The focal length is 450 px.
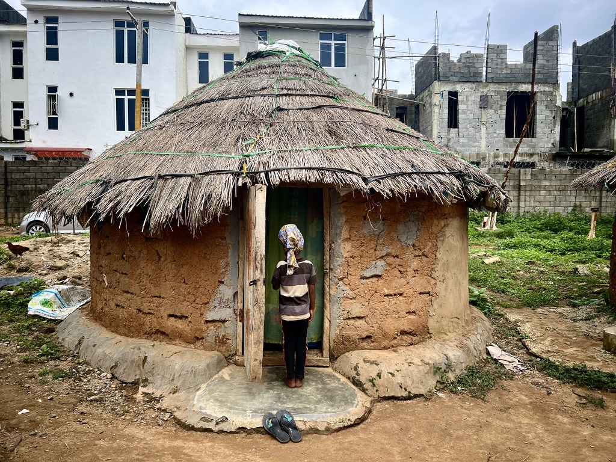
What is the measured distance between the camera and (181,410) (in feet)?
12.8

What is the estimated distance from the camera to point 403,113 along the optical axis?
22547 millimetres

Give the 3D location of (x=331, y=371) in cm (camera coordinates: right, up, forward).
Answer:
(23, -140, 452)

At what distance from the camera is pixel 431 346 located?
4.83 meters

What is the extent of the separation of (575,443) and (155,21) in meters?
20.6

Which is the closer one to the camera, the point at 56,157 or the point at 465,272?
the point at 465,272

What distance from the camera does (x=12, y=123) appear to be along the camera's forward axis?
20.0 meters

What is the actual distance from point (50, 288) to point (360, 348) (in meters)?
5.10

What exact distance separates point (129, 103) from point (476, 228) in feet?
48.8

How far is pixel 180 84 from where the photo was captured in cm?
2005

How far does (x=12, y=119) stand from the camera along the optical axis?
1994 cm

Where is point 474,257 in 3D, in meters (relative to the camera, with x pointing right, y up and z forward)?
(3.95, -0.63, 10.72)

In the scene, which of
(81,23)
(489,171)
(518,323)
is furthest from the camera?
(81,23)

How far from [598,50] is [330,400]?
23.3 m

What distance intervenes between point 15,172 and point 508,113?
19.5 metres

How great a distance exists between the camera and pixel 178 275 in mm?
4656

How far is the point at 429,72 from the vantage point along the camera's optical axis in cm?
2041

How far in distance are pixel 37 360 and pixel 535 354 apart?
5696 mm

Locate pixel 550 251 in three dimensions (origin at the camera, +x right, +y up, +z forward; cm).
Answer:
(614, -51, 1145)

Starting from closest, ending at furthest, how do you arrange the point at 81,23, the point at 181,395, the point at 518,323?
1. the point at 181,395
2. the point at 518,323
3. the point at 81,23

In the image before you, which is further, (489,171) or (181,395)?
(489,171)

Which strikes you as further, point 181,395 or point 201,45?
point 201,45

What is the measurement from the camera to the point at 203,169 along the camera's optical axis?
14.5 feet
